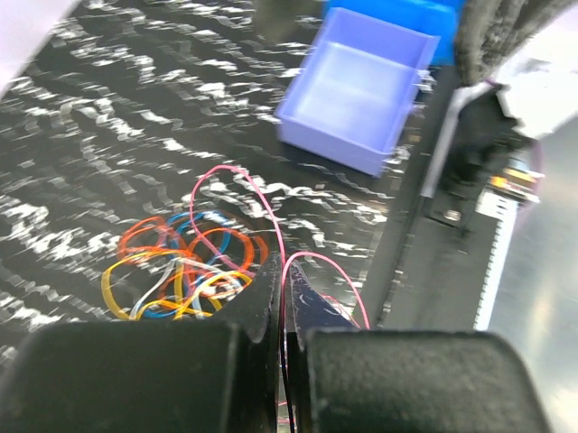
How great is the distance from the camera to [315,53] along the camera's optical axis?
54.7 centimetres

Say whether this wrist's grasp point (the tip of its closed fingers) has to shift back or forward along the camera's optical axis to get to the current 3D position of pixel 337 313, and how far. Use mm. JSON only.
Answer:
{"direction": "back", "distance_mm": 60}

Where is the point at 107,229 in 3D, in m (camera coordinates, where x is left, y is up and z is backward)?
(0.279, -0.015, -0.533)

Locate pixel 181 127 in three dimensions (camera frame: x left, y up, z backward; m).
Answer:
(0.183, 0.154, -0.587)

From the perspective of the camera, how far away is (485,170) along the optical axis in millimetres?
460

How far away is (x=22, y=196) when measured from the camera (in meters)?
0.558

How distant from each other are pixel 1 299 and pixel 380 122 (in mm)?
632

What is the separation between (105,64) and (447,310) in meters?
0.706

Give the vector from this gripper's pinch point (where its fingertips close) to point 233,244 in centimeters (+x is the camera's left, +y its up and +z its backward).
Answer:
(8.1, -1.6, -36.9)

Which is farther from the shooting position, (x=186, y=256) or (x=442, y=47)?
(x=442, y=47)

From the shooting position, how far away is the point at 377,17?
0.557 metres

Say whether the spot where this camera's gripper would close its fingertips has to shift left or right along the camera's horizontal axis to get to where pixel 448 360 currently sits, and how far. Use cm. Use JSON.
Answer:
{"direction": "right", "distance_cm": 1.6}

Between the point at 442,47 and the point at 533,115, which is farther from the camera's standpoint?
the point at 442,47

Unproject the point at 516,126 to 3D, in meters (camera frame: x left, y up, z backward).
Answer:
(-0.256, 0.105, -0.394)

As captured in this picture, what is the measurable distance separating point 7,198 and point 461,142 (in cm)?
69.3

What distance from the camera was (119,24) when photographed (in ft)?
2.193

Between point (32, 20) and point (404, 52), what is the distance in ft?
2.170

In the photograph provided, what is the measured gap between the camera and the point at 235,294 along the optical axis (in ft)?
0.319

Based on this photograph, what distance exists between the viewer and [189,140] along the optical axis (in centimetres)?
57.9

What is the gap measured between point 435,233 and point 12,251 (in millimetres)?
634

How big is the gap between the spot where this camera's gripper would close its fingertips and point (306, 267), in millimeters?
356

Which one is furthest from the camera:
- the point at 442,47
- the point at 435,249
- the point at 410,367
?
the point at 442,47

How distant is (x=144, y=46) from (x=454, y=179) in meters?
0.591

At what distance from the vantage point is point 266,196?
54.1 cm

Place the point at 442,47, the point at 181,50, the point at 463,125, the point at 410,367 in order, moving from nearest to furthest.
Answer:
the point at 410,367
the point at 463,125
the point at 442,47
the point at 181,50

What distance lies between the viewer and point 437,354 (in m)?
0.033

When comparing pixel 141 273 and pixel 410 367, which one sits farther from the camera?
pixel 141 273
